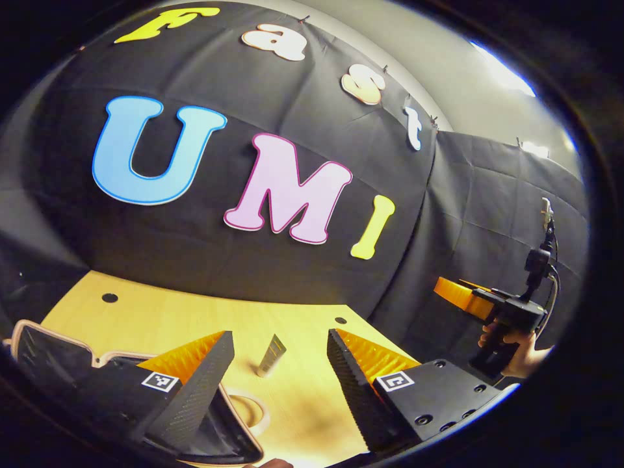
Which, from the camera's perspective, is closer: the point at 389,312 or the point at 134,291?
the point at 134,291

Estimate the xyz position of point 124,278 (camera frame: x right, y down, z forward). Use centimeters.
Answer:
(-61.4, 16.8, 46.6)

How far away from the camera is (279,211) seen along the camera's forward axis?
23.70 inches

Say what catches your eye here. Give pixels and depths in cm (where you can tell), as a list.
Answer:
- pale loop handle (251, 409)
- wooden table (175, 318): 45.7 cm
- suitcase (58, 355)
- small silvery tube (271, 355): 38.5 cm

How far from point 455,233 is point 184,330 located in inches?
51.36

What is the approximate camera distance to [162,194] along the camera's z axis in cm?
42.1

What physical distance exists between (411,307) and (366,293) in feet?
1.091

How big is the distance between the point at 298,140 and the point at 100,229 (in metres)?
0.671

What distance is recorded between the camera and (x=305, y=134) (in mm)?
562

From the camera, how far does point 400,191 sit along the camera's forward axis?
2.784ft

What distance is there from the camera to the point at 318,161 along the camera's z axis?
24.02 inches

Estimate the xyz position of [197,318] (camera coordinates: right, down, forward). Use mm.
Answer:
(-333, 289, 507)

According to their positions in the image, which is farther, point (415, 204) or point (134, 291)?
point (415, 204)

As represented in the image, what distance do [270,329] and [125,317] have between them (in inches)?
17.88

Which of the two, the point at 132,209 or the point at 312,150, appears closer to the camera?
the point at 132,209

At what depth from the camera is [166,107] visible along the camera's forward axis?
33.5cm

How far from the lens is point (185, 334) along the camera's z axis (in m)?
0.420

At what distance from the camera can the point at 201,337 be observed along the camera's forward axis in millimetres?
439
